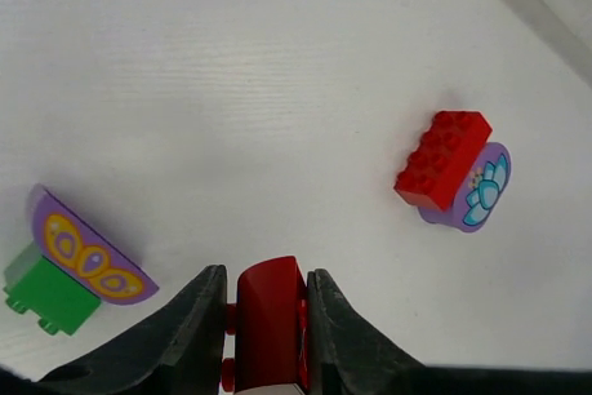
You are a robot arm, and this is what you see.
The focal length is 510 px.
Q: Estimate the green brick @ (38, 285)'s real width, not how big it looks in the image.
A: 1.9 centimeters
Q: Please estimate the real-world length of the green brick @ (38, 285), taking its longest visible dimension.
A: About 4.0 centimeters, I think.
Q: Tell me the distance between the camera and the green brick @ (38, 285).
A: Estimated at 19.7 centimeters.
